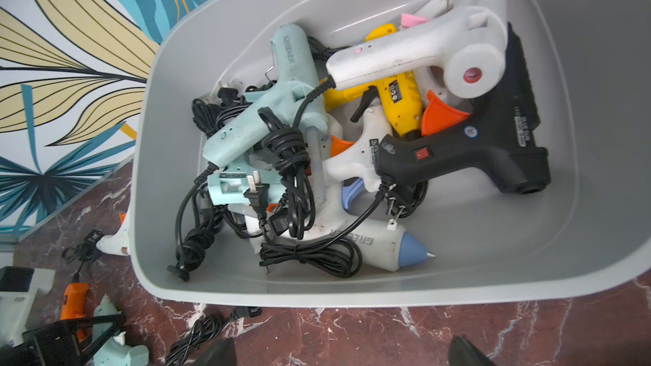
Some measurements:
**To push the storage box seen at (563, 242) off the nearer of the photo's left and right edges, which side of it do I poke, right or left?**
Left.

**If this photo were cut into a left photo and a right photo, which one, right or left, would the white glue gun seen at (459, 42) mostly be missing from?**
Left.

